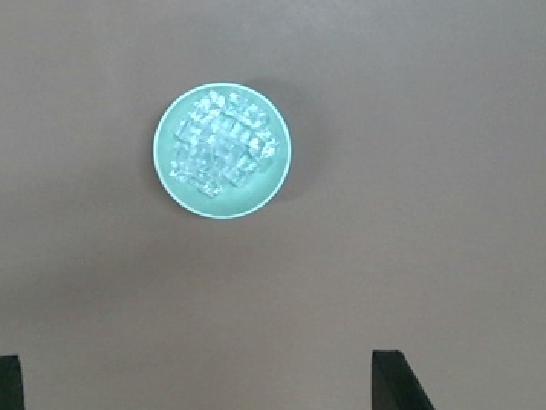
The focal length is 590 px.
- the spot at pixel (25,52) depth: 594 mm.
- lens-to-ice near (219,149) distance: 595 mm.
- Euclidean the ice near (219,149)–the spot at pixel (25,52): 230 mm.
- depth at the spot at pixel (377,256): 659 mm.
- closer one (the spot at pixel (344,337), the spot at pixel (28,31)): The spot at pixel (28,31).
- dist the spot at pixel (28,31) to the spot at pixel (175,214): 248 mm.
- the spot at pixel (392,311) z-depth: 674 mm.
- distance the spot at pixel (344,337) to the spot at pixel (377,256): 99 mm.
